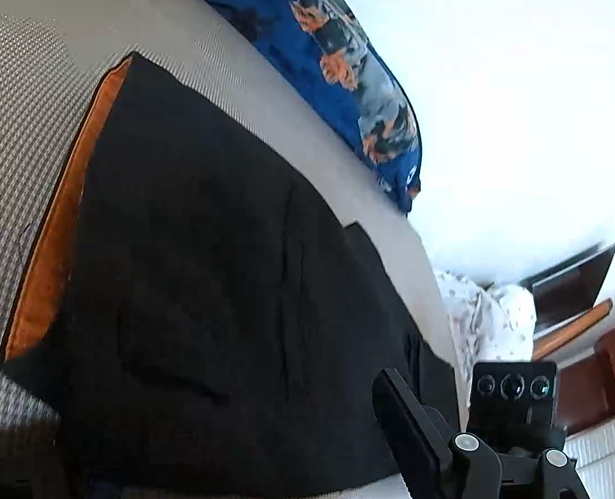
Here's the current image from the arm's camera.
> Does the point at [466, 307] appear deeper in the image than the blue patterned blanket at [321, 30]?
Yes
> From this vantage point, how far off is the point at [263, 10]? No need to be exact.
~0.42 metres
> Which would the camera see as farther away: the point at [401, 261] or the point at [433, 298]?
The point at [433, 298]
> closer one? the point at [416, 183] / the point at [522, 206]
The point at [416, 183]
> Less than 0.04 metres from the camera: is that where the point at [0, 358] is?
No
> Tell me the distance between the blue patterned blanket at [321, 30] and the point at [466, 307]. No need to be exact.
~1.13 metres
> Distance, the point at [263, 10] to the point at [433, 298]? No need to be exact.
~0.74 metres
